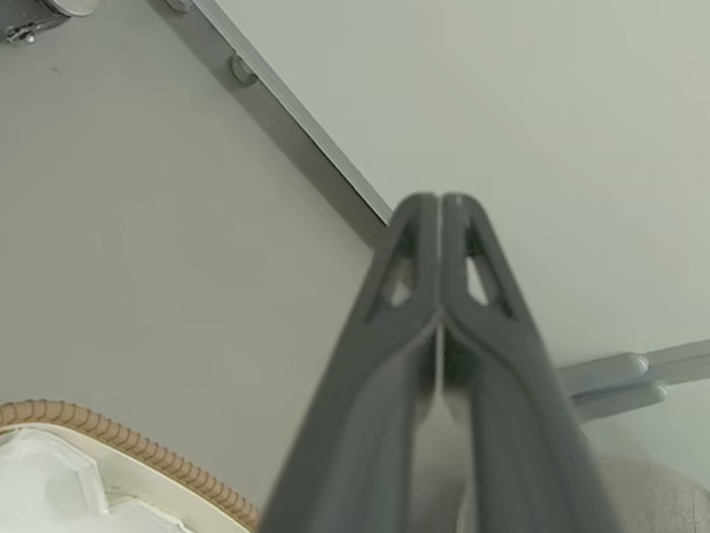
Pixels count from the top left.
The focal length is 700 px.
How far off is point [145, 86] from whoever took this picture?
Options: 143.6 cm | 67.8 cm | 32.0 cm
67.8 cm
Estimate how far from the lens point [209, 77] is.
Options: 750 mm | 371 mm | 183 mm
750 mm
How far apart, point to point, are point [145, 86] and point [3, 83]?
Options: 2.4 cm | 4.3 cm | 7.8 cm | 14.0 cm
14.0 cm
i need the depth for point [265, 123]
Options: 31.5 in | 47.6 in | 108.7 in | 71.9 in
31.5 in
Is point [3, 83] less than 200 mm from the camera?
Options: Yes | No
No
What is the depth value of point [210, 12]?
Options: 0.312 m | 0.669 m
0.669 m
